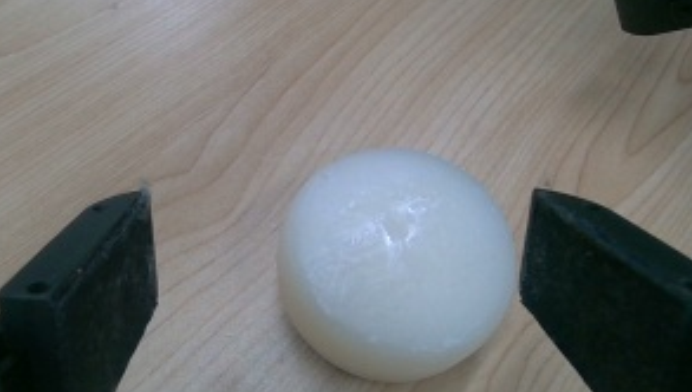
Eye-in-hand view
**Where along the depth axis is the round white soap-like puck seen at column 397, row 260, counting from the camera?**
About 0.134 meters.

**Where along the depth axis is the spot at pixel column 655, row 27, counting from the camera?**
About 0.196 meters.

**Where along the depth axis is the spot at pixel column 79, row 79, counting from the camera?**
About 0.204 meters.

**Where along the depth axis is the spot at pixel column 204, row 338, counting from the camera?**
About 0.156 meters.

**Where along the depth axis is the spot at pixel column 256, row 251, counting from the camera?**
About 0.172 meters.

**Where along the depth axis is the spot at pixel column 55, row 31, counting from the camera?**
About 0.217 meters.

